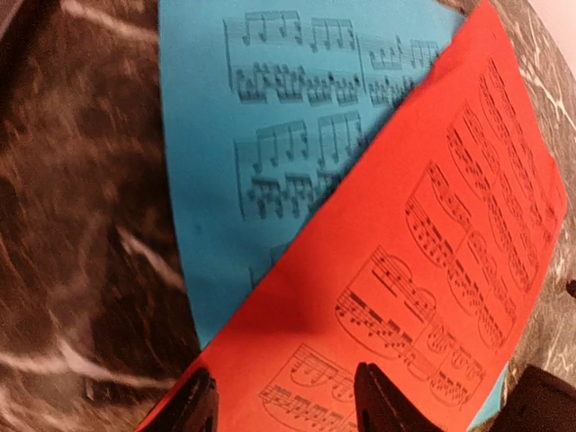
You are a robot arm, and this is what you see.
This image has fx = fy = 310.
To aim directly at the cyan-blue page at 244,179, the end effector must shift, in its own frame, up.
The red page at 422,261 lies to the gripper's right.
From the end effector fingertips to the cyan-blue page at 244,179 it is 6.7 centimetres.
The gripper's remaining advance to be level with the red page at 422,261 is 4.2 centimetres.
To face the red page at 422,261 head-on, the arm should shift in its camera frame up.
